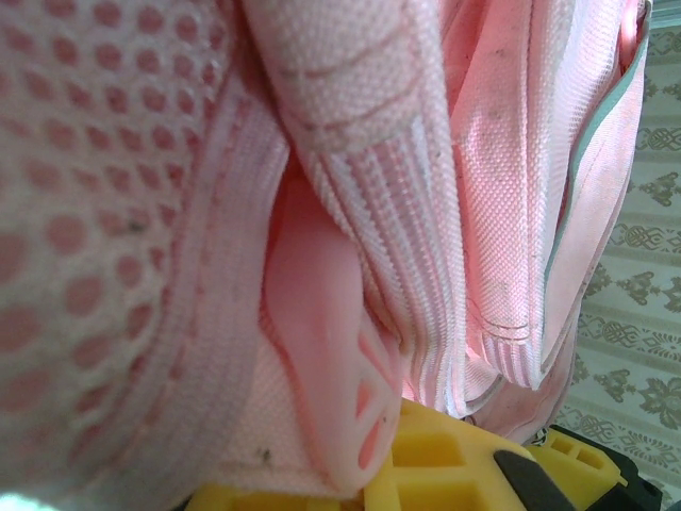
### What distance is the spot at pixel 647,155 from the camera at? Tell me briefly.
58.5 centimetres from the camera.

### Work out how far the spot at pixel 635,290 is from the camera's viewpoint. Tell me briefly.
About 57.6 centimetres.

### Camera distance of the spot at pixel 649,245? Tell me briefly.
57.2 centimetres.

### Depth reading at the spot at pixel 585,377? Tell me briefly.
The spot at pixel 585,377 sits about 60.1 centimetres away.

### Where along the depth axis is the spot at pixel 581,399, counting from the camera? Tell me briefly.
60.1 centimetres from the camera.

